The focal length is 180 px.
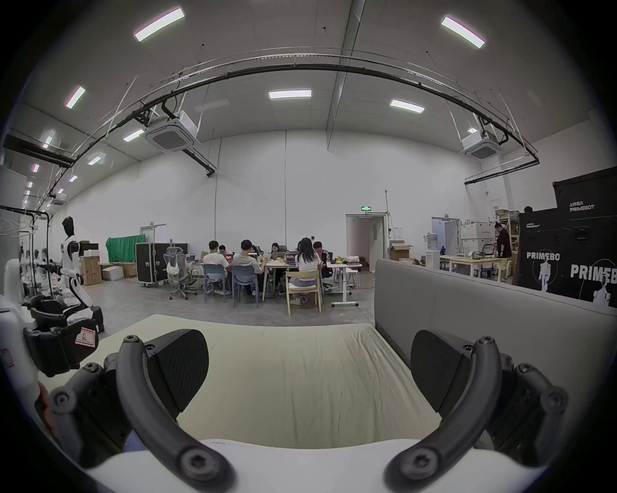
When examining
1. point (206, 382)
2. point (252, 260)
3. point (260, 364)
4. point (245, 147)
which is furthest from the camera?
point (245, 147)

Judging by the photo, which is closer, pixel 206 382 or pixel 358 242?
pixel 206 382

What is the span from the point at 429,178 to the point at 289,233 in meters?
6.192

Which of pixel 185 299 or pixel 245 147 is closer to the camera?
pixel 185 299

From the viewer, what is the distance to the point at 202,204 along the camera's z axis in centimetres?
596.7

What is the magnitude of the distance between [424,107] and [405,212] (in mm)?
3945

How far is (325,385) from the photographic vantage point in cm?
65.8

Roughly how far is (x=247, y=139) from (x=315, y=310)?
21.262 feet

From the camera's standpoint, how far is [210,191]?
5.973 m

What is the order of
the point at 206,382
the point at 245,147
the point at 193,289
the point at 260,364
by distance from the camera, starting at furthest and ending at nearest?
the point at 245,147
the point at 193,289
the point at 260,364
the point at 206,382

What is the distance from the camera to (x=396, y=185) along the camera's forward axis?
6.174 metres

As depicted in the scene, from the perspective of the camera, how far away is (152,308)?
2541mm

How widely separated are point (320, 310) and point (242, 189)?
16.519 feet

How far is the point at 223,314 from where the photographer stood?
275.2cm

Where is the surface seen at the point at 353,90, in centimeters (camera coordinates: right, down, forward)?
(129.2, -448.3, 384.9)

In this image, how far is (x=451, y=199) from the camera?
628.2cm

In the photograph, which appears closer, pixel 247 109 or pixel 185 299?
pixel 185 299

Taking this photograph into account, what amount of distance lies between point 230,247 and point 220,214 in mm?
1268

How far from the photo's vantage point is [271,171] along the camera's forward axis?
6.034 metres

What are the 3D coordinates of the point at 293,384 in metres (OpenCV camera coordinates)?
(-0.065, 0.617, 0.670)

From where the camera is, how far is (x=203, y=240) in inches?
235.44

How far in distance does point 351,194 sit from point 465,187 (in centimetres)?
605.3

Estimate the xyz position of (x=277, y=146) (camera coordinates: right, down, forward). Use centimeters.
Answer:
(-112.6, -371.8, 603.6)
